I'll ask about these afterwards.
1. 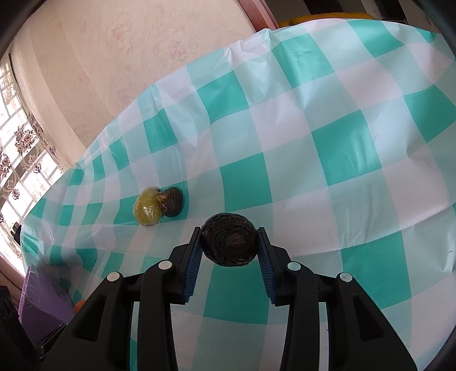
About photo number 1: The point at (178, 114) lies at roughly 22.4 cm from the camera.
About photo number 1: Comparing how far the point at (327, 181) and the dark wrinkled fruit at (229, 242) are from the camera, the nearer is the dark wrinkled fruit at (229, 242).
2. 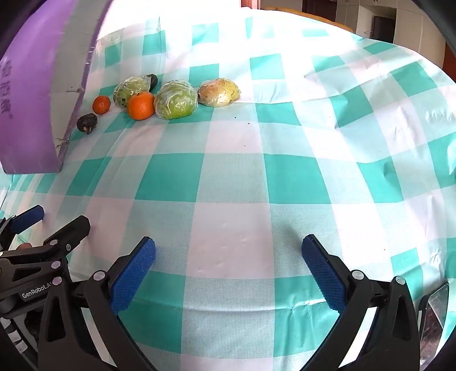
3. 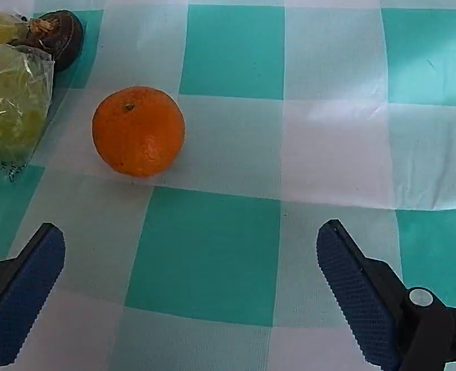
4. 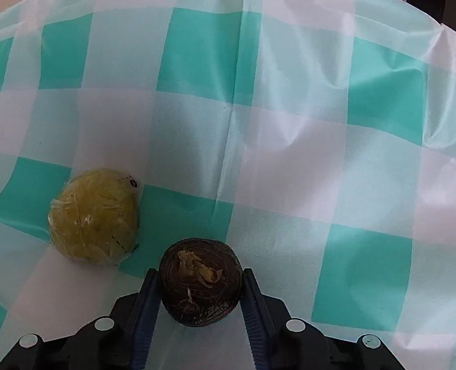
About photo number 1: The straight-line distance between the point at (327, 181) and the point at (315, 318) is 12.2 cm.
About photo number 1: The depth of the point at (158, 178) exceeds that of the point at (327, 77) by 12.9 cm.
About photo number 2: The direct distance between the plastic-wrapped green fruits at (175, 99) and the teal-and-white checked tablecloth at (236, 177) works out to 12.5 cm.
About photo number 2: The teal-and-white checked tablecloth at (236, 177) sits 15.2 cm from the camera.
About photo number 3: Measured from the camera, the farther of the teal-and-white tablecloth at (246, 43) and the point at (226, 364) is the teal-and-white tablecloth at (246, 43).
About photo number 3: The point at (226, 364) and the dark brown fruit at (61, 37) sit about 18.8 cm from each other.
